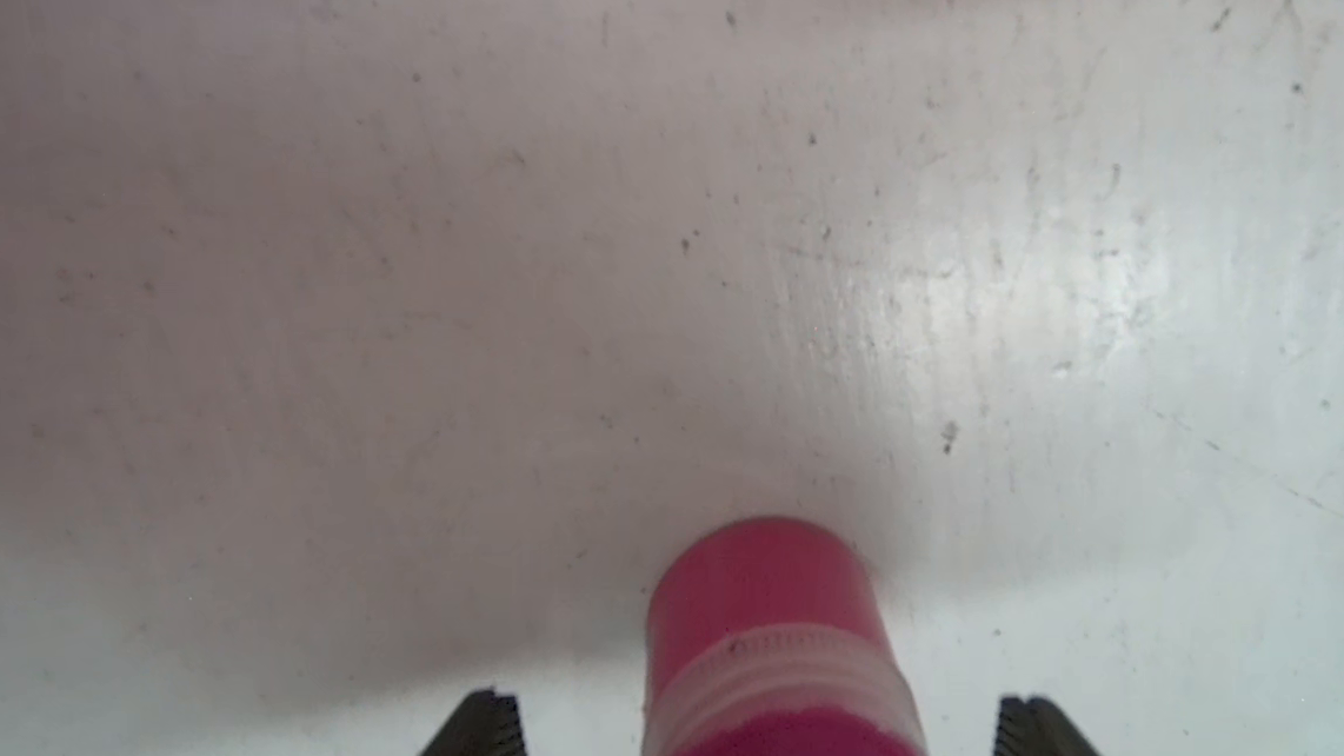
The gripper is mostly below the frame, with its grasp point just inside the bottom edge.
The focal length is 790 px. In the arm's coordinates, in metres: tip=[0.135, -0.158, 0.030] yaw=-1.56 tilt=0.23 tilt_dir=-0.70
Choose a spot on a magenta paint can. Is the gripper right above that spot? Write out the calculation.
Magenta paint can: at (782, 738)
Where the gripper would land: (784, 743)
Error right in the picture ≈ -0.002 m
Error up in the picture ≈ 0.009 m
Picture right, in the arm's axes = (cos(yaw), sin(yaw)) = (cos(-1.56), sin(-1.56)) = (0.011, -1.000)
Picture up, in the arm's axes = (-sin(yaw), cos(yaw)) = (1.000, 0.011)
Move = error right * picture right + error up * picture up = -0.002 * (0.011, -1.000) + 0.009 * (1.000, 0.011) = (0.009, 0.002) m
Goal = tip + move = (0.135, -0.158) + (0.009, 0.002) = (0.144, -0.156) m
Length of the move = sqrt(0.009^2 + 0.002^2) = 0.009 m
Lined up (within 0.02 m)? 0.009 < 0.02, so yes
